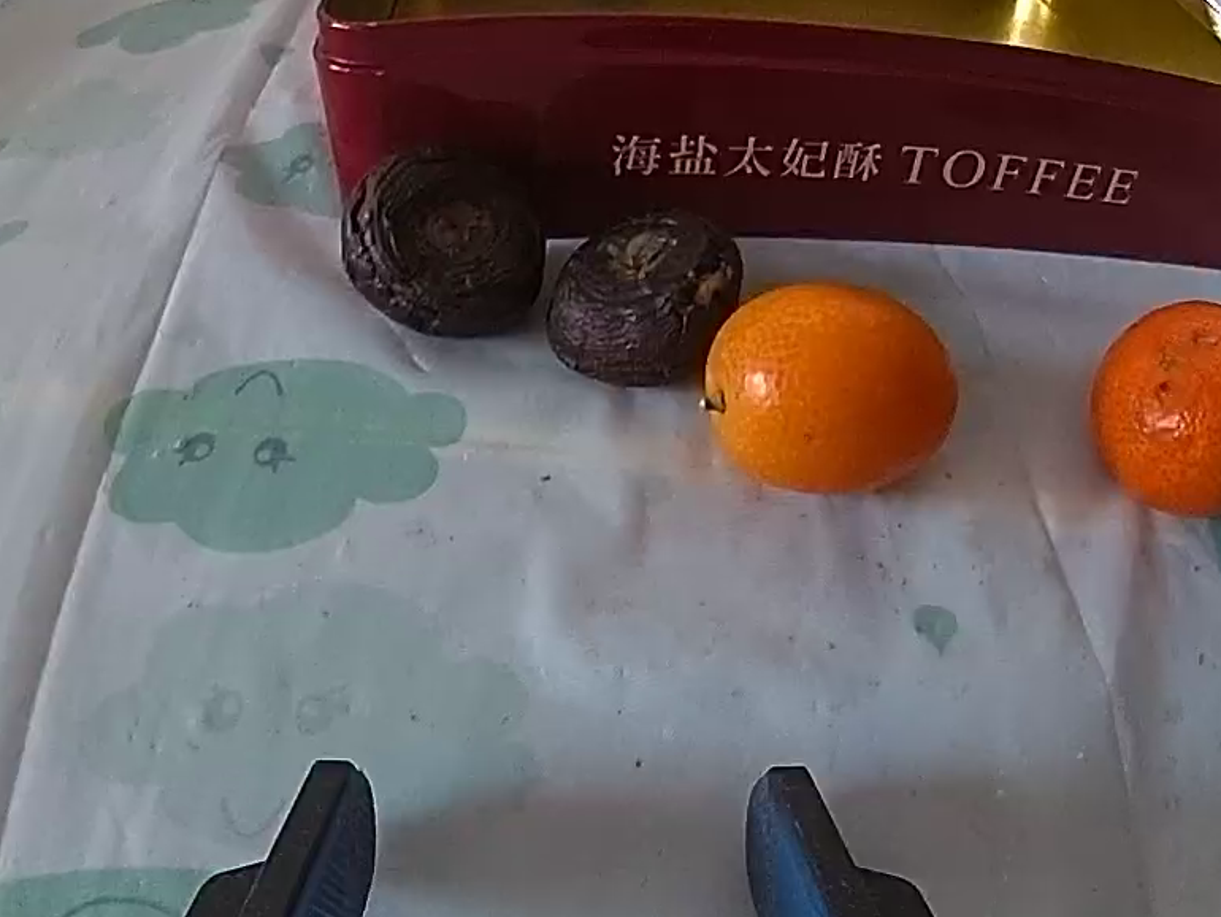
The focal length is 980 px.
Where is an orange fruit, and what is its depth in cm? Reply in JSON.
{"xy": [828, 384], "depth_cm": 14.0}
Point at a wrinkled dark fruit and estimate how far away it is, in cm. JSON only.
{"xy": [440, 234], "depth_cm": 17.1}
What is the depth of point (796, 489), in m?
0.15
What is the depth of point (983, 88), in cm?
17.0
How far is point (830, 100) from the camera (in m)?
0.17
